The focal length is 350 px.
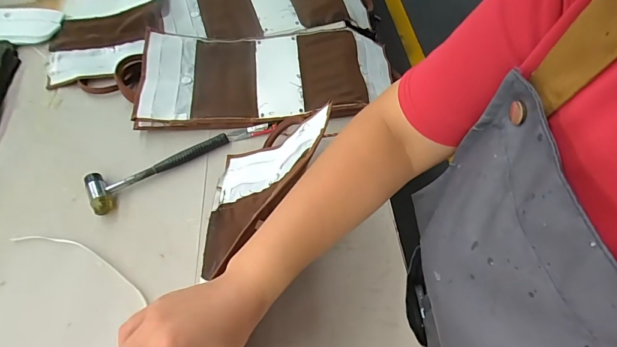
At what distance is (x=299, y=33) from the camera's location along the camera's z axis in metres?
0.782

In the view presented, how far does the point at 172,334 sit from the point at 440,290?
191 mm

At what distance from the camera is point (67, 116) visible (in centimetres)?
66.3

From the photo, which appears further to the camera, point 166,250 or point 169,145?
point 169,145

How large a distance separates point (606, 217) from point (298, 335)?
1.285 ft

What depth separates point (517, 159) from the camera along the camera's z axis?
7.76 inches

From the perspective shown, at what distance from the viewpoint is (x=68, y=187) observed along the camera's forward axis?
0.586 meters

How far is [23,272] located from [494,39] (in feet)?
2.122

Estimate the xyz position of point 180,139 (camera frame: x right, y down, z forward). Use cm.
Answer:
(-23.7, -6.3, 65.6)

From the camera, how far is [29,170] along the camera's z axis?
0.602 metres

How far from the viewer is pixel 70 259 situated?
51.9 cm

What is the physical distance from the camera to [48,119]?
0.663 m

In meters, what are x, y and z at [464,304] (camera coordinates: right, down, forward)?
(0.102, 0.086, 0.232)

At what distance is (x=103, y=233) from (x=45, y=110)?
0.308 metres

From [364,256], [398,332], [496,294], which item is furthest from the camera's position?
[364,256]

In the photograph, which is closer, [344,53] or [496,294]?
[496,294]

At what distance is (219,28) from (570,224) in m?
0.818

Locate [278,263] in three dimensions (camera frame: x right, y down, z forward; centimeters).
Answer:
(-2.4, 7.2, 28.3)

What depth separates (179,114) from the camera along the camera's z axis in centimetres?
64.8

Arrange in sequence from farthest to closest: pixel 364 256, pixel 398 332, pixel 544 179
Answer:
pixel 364 256 > pixel 398 332 > pixel 544 179

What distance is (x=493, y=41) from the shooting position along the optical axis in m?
0.230
